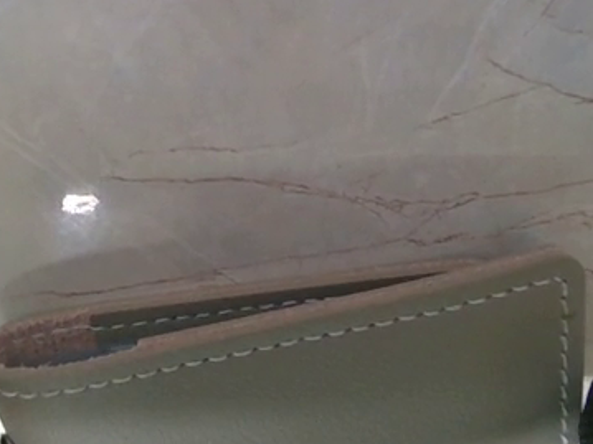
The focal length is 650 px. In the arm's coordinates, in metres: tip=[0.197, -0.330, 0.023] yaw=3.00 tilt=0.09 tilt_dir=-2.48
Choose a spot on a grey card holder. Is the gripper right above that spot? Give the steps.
Grey card holder: at (380, 413)
Where the gripper would land: (265, 412)
Error right in the image: about 0.015 m
Error up in the image: about 0.004 m
Image right, in the arm's axes = (cos(yaw), sin(yaw)) = (cos(3.00), sin(3.00)) = (-0.990, 0.141)
Image up, in the arm's axes = (-sin(yaw), cos(yaw)) = (-0.141, -0.990)
Move = error right * image right + error up * image up = 0.015 * (-0.990, 0.141) + 0.004 * (-0.141, -0.990) = (-0.015, -0.002) m
Goal = tip + move = (0.197, -0.330) + (-0.015, -0.002) = (0.182, -0.332) m
Distance to move = sqrt((-0.015)^2 + (-0.002)^2) = 0.015 m
Lined up (within 0.02 m)? 0.015 < 0.02, so yes
